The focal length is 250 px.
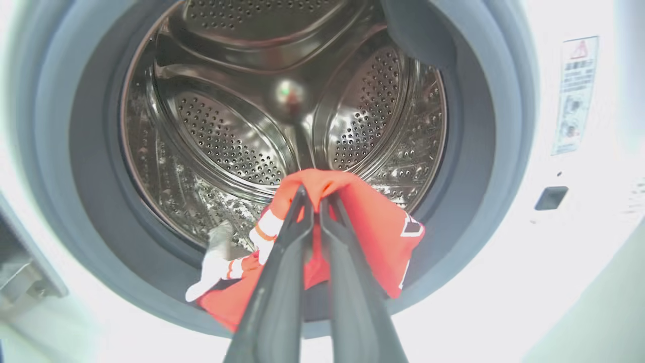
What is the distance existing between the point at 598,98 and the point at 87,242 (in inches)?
15.24

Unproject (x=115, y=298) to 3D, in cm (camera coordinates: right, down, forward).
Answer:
(-18.8, 11.4, 22.2)

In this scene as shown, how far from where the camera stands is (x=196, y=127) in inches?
21.05

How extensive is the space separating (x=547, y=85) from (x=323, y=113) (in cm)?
42.3

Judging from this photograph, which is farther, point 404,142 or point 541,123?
point 404,142

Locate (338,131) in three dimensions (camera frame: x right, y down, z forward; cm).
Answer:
(4.1, -10.0, 57.6)

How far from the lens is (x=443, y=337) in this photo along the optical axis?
27.5 cm

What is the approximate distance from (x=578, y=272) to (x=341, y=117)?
45.0 centimetres

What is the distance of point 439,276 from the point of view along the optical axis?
9.34 inches

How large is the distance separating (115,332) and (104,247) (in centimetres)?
12.2

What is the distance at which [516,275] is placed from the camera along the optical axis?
0.792ft

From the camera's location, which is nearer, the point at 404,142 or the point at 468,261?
the point at 468,261

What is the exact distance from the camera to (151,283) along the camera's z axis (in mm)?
213

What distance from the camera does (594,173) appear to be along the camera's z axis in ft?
0.611

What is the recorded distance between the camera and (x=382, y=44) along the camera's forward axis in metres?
0.499

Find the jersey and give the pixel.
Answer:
(372, 221)

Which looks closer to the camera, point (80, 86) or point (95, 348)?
point (80, 86)

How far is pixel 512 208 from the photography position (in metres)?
0.209
